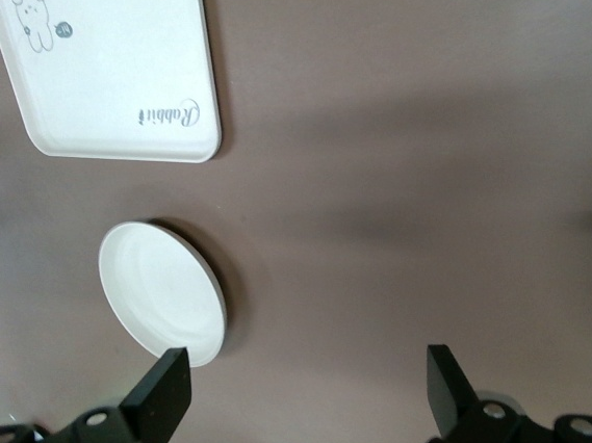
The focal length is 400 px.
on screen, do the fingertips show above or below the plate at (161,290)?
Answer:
Below.
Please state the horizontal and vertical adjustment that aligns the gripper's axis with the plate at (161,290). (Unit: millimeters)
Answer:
Left: 211 millimeters and down: 90 millimeters.
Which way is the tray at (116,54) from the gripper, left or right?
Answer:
Left.
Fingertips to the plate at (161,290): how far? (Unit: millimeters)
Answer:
Around 417 millimeters.
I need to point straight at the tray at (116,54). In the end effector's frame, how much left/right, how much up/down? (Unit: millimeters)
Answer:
Left: 215 millimeters and up: 188 millimeters.
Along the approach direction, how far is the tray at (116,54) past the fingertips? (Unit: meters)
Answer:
Around 0.277 meters.
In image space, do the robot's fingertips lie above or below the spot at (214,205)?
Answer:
Below.
